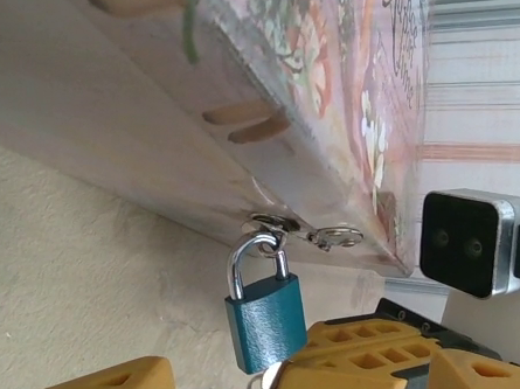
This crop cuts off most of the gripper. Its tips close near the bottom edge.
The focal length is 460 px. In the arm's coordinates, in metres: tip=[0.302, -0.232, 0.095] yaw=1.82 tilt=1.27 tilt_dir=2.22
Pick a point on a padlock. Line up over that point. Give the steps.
Padlock: at (265, 308)
Spot straight below the gripper: (11, 327)
Error right in the image ≈ 0.037 m
Error up in the image ≈ 0.001 m
Image right, in the arm's axes = (cos(yaw), sin(yaw)) = (cos(1.82), sin(1.82)) = (-0.247, 0.969)
Image up, in the arm's axes = (-sin(yaw), cos(yaw)) = (-0.969, -0.247)
Move = error right × image right + error up × image up = 0.037 × (-0.247, 0.969) + 0.001 × (-0.969, -0.247) = (-0.010, 0.036) m
Goal = tip + move = (0.302, -0.232) + (-0.010, 0.036) = (0.292, -0.196) m
Length of the move = √((-0.010)² + 0.036²) = 0.037 m
Lined up already (within 0.02 m)? 0.037 ≥ 0.02, so no
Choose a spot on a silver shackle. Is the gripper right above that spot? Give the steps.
Silver shackle: at (260, 237)
Spot straight below the gripper: (11, 327)
Error right in the image ≈ 0.039 m
Error up in the image ≈ 0.022 m
Image right, in the arm's axes = (cos(yaw), sin(yaw)) = (cos(1.82), sin(1.82)) = (-0.247, 0.969)
Image up, in the arm's axes = (-sin(yaw), cos(yaw)) = (-0.969, -0.247)
Move = error right × image right + error up × image up = 0.039 × (-0.247, 0.969) + 0.022 × (-0.969, -0.247) = (-0.031, 0.032) m
Goal = tip + move = (0.302, -0.232) + (-0.031, 0.032) = (0.271, -0.200) m
Length of the move = √((-0.031)² + 0.032²) = 0.045 m
Lined up (within 0.02 m)? 0.045 ≥ 0.02, so no
